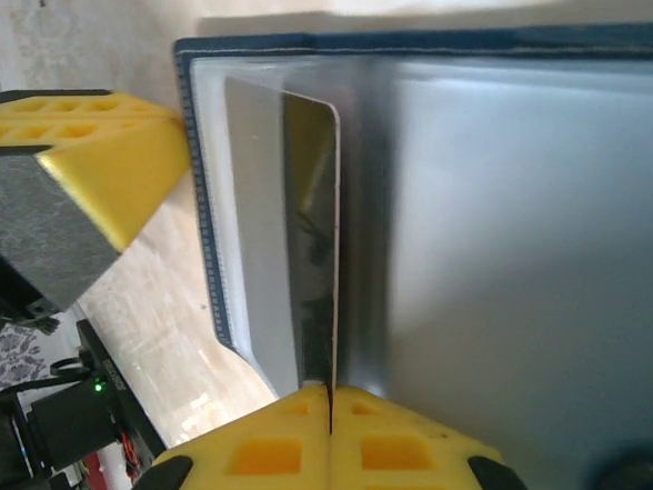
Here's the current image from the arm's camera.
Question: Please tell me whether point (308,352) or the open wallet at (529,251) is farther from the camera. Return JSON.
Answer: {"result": "point (308,352)"}

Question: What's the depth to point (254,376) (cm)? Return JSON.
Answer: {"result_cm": 16.5}

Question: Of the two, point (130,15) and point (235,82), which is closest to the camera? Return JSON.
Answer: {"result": "point (235,82)"}

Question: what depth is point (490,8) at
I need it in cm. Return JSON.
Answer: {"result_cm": 6.3}

